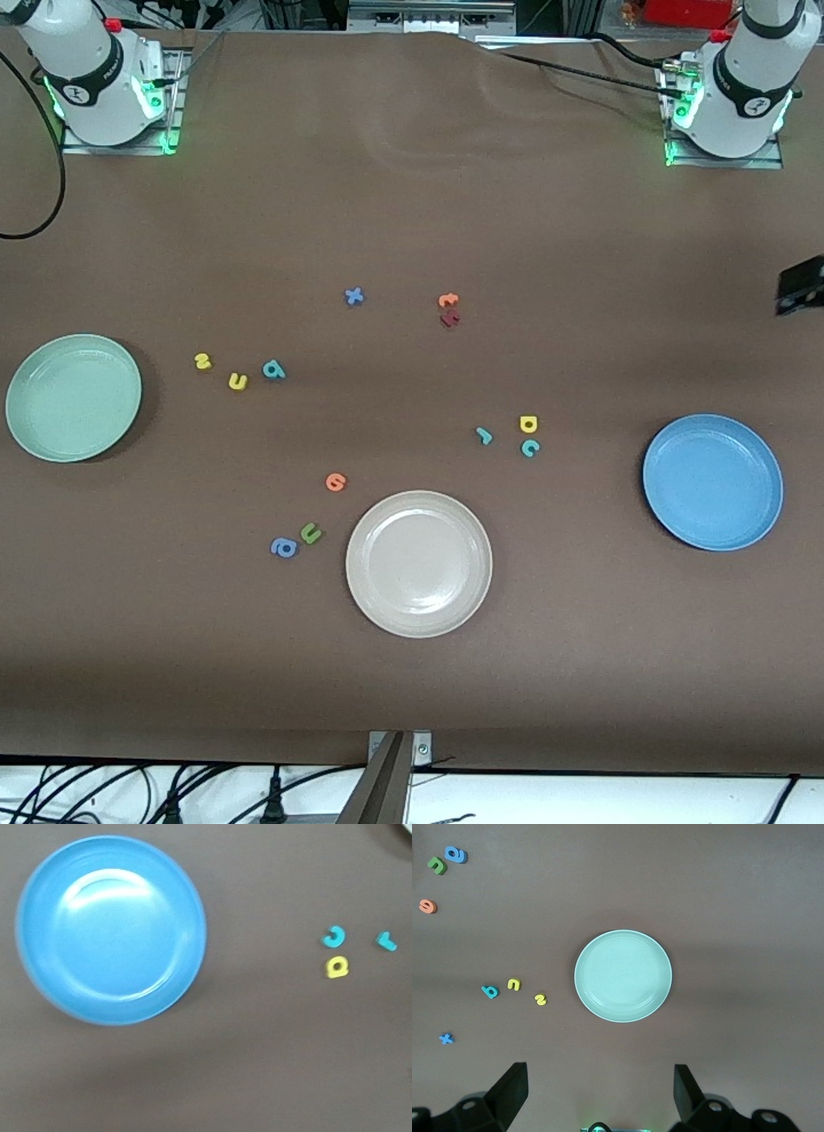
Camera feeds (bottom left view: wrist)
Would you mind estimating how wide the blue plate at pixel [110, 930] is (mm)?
about 203 mm
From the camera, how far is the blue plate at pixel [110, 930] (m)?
about 0.461 m
